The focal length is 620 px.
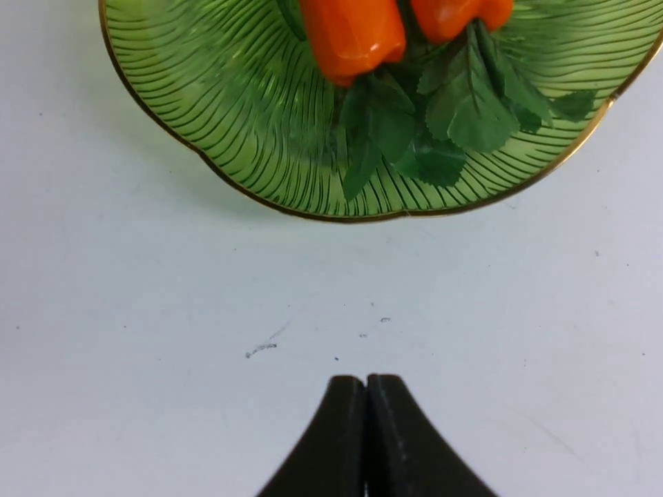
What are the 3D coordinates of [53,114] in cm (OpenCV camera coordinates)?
(-13.4, -6.5, 30.8)

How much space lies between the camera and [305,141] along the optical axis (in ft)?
0.939

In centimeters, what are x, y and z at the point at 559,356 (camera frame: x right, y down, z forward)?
(10.4, 4.9, 28.3)

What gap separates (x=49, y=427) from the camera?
1.045 feet

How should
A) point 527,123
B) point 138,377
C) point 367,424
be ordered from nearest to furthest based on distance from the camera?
1. point 367,424
2. point 527,123
3. point 138,377

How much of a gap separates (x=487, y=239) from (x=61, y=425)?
0.229m

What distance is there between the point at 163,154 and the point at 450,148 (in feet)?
0.450

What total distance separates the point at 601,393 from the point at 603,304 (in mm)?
41

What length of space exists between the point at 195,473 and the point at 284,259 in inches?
4.55

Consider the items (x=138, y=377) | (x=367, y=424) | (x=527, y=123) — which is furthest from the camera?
(x=138, y=377)

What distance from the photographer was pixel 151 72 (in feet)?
0.908

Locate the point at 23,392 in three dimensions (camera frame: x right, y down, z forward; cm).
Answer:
(-15.5, 7.3, 31.9)

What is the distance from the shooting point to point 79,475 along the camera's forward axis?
1.042 ft

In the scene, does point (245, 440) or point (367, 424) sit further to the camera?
point (245, 440)

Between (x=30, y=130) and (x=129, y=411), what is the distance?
14.5 centimetres

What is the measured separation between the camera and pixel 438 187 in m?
0.258

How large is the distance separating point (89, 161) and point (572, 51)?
22.6 cm

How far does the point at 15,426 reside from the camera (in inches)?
12.65

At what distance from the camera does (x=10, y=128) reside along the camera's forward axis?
0.311m

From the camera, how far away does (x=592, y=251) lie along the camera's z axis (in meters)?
0.279

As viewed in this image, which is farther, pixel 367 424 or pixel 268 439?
pixel 268 439

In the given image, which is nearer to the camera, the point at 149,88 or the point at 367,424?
the point at 367,424

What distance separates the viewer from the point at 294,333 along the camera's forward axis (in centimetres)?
29.9
